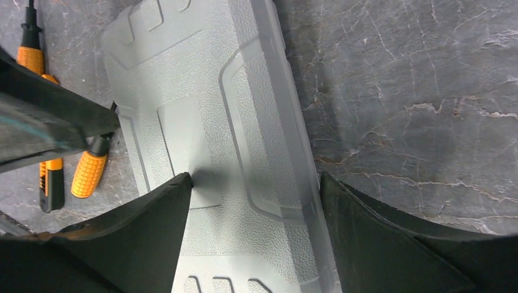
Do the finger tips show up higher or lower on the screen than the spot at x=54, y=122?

lower

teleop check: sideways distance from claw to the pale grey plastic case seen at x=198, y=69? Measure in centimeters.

left by 3.0 cm

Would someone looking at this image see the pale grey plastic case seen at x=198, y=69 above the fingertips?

yes

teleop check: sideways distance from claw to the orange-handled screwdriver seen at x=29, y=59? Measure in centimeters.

left by 24.4 cm

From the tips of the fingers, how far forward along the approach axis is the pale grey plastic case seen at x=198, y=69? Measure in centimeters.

about 3.8 cm

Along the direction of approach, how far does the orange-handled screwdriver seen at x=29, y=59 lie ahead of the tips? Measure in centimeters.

about 16.9 cm

